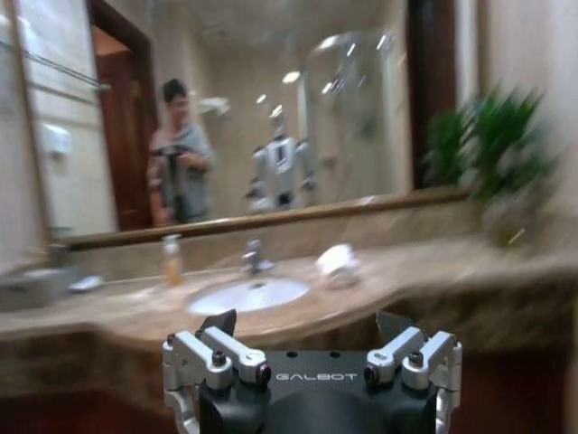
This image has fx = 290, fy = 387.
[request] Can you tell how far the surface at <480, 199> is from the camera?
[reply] about 107 centimetres
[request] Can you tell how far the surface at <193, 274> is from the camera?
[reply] about 134 centimetres
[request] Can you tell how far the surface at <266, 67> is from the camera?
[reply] about 361 centimetres
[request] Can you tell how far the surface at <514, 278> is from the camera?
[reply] about 90 centimetres
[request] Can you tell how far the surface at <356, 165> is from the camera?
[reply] about 364 centimetres
